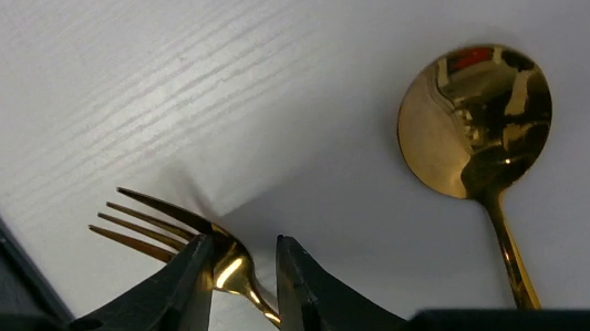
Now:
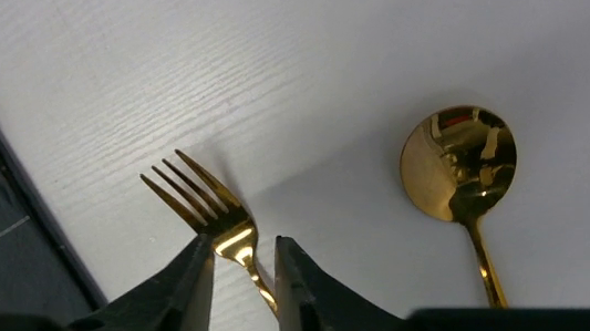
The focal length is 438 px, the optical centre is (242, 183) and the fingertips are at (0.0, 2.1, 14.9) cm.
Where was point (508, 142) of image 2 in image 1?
[542, 90]
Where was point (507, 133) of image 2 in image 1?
[540, 79]
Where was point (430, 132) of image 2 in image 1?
[435, 82]
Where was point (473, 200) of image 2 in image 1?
[493, 171]
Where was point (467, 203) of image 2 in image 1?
[486, 174]
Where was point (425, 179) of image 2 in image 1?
[431, 147]
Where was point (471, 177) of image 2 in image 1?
[490, 141]
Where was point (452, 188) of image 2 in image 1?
[466, 156]
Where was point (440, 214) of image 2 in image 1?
[450, 189]
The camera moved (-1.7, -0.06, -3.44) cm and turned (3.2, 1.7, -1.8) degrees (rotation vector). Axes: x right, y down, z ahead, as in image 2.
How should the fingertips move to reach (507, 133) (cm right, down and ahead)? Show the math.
Match in image 1: (540, 79)
Lens distortion: small
Without the rotation = (540, 79) rotated by (-3.2, -1.7, 1.8) degrees = (521, 115)
Disparity in y = 115 - 133 = -18 px
Pixels from centre = 115 - 183 = -68 px
Depth = (focal length * move down - pixels from centre * move ahead) / disparity = (438 * (-0.06) - (-68) * (-3.44)) / (-18) = (-26.28 - 233.92) / (-18) = -260.2 / (-18) = 14.5 cm
Right of the camera = (x - centre x) * depth / focal length = (507 - 242) * 14.5 / 438 = 8.8 cm
Down from the camera = (y - centre y) * depth / focal length = (133 - 183) * 14.5 / 438 = -1.7 cm
Offset = (right, down, depth) - fingertips = (8.8, -1.7, 14.5) - (0.0, 2.1, 14.9) = (8.8, -3.8, -0.4) cm
Is that point where the fingertips would close? no
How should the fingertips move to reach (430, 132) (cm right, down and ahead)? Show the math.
Match in image 1: (435, 82)
Lens distortion: small
Without the rotation = (435, 82) rotated by (-3.2, -1.7, 1.8) degrees = (420, 114)
Disparity in y = 114 - 132 = -18 px
Pixels from centre = 114 - 183 = -69 px
Depth = (focal length * move down - pixels from centre * move ahead) / disparity = (438 * (-0.06) - (-69) * (-3.44)) / (-18) = (-26.28 - 237.36) / (-18) = -263.64 / (-18) = 14.6 cm
Right of the camera = (x - centre x) * depth / focal length = (430 - 242) * 14.6 / 438 = 6.3 cm
Down from the camera = (y - centre y) * depth / focal length = (132 - 183) * 14.6 / 438 = -1.7 cm
Offset = (right, down, depth) - fingertips = (6.3, -1.7, 14.6) - (0.0, 2.1, 14.9) = (6.3, -3.8, -0.3) cm
Is that point where the fingertips would close? no
